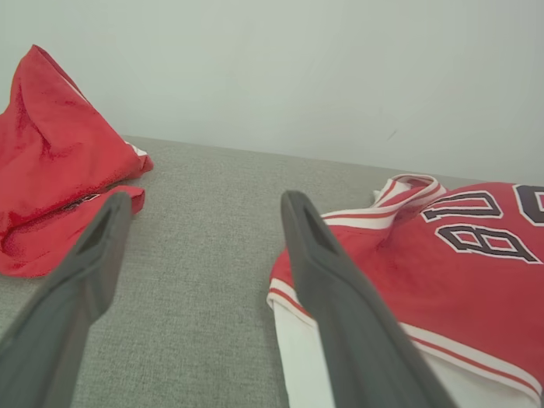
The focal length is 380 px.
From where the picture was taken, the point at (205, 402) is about 19.7 cm away.
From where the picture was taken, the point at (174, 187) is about 35.5 cm away.
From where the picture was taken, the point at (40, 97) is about 29.7 cm away.
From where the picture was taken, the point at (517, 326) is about 26.1 cm away.
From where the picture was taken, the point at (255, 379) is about 21.3 cm away.
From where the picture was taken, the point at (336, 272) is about 8.3 cm away.
